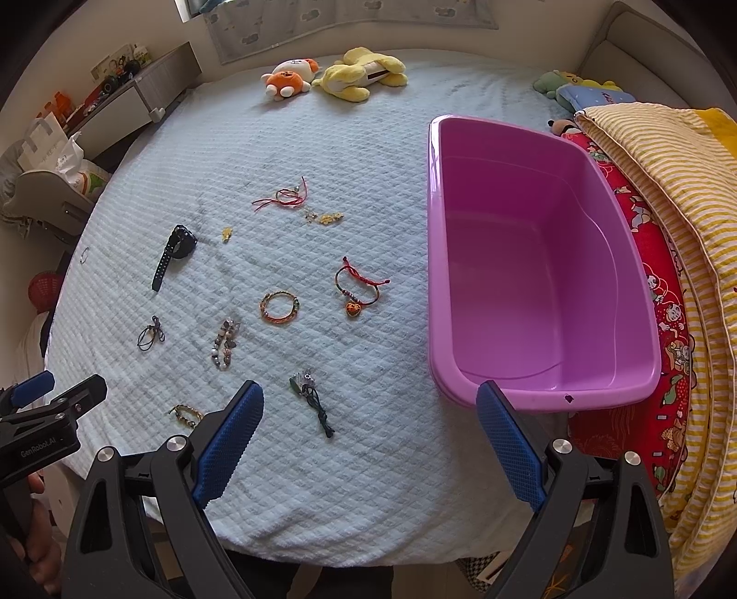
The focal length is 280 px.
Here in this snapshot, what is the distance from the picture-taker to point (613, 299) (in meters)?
0.252

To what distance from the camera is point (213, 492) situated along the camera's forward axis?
6.5cm

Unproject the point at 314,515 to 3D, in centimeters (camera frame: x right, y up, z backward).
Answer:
(-7.4, -26.7, -30.4)

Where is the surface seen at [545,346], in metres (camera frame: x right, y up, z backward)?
(0.266, -0.048, -0.370)

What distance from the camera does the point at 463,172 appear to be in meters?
0.376

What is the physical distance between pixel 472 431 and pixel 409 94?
82.2 cm

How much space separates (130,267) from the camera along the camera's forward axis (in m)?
0.462

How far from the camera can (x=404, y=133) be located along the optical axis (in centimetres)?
54.4

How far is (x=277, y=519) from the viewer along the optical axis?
11.69 inches

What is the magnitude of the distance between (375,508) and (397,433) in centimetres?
10.9

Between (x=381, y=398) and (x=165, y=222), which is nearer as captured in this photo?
(x=381, y=398)

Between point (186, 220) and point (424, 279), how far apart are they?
50.3 cm

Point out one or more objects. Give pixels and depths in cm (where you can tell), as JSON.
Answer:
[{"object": "dark green pendant cord", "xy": [313, 398]}, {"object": "empty purple tub", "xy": [544, 276], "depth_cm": 41.0}, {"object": "striped yellow blanket", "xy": [667, 207]}]

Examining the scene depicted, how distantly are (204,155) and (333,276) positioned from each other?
543 millimetres

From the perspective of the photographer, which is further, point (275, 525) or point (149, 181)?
point (149, 181)

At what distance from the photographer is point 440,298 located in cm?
21.1

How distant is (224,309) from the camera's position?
41.3 cm

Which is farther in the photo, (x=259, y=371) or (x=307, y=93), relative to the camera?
(x=307, y=93)
